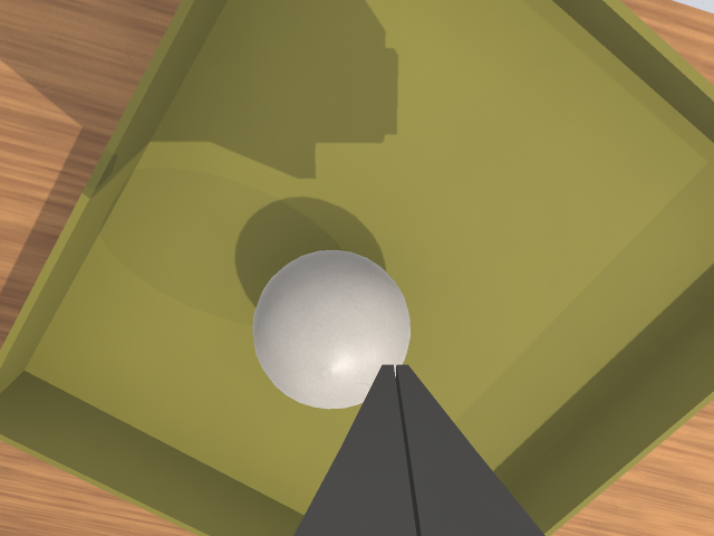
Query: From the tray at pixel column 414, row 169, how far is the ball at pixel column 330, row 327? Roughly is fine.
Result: roughly 0.07 m
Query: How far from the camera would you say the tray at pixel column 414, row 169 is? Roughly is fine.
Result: roughly 0.20 m
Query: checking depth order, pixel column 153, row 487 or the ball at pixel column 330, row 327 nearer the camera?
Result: the ball at pixel column 330, row 327
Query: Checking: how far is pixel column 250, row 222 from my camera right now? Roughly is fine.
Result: roughly 0.21 m
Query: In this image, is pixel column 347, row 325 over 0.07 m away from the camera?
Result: yes
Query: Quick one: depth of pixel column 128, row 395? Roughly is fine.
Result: roughly 0.24 m
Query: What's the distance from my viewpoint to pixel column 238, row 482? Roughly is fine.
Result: roughly 0.26 m
